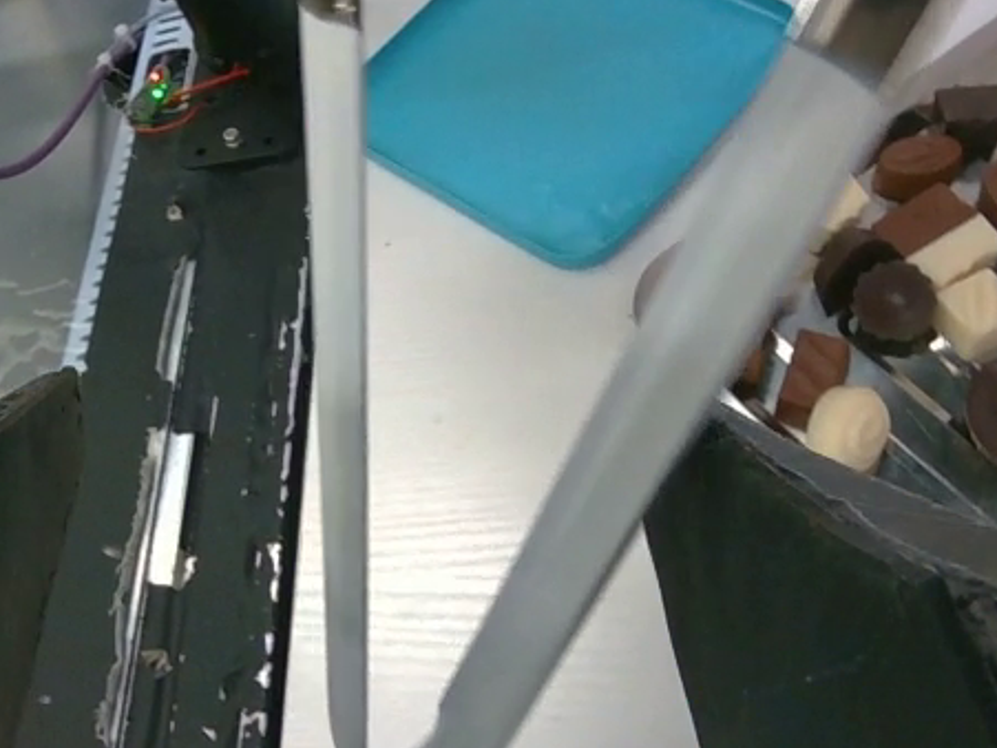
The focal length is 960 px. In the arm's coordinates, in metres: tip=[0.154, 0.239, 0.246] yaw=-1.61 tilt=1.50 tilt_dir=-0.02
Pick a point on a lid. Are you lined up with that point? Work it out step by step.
Lid: at (569, 80)
Going straight down, the gripper lands at: (533, 701)
Offset right in the picture ~ 0.048 m
Offset up in the picture ~ 0.295 m
Picture right, in the arm's axes = (cos(yaw), sin(yaw)) = (cos(-1.61), sin(-1.61)) = (-0.039, -0.999)
Picture up, in the arm's axes = (-sin(yaw), cos(yaw)) = (0.999, -0.039)
Move = offset right * picture right + offset up * picture up = 0.048 * (-0.039, -0.999) + 0.295 * (0.999, -0.039) = (0.293, -0.059) m
Goal = tip + move = (0.154, 0.239) + (0.293, -0.059) = (0.447, 0.180) m
Length of the move = sqrt(0.293**2 + (-0.059)**2) = 0.299 m
Lined up (within 0.02 m)? 0.299 >= 0.02, so no
